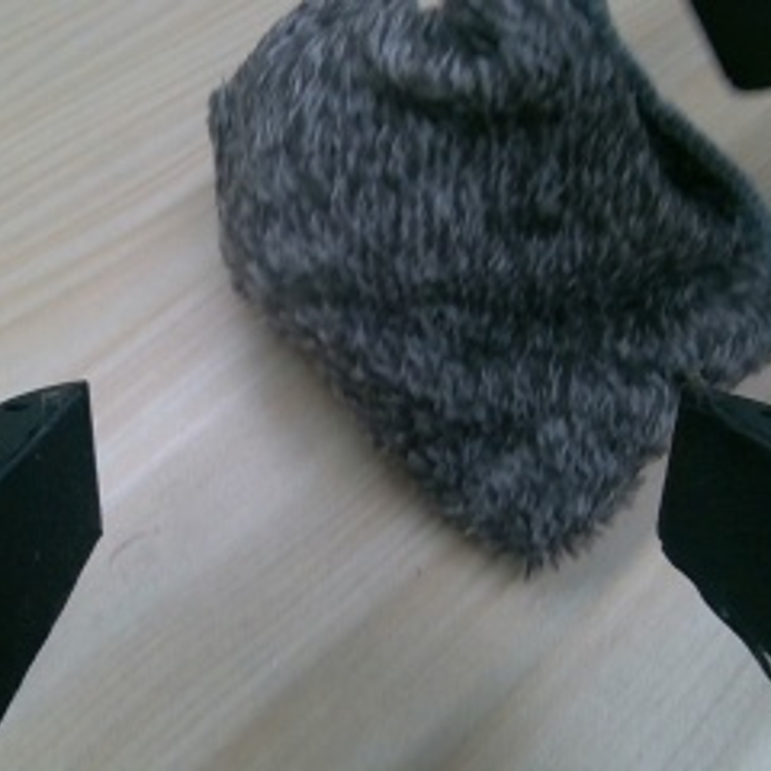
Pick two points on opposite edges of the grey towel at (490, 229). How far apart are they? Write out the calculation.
True size: about 8.4 cm
Opposite edges: (328, 375), (651, 86)
Apparent size = sqrt((651 - 328)^2 + (375 - 86)^2) = 433 px
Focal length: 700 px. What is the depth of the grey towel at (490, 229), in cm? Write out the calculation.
Distance = focal length * true size / apparent size = 700 * 8.4 / 433 = 13.6 cm
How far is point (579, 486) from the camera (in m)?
0.145
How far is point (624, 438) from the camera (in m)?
0.145
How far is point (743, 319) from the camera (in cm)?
14.4
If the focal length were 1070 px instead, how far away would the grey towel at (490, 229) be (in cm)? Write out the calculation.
Distance = focal length * true size / apparent size = 1070 * 8.4 / 433 = 20.8 cm
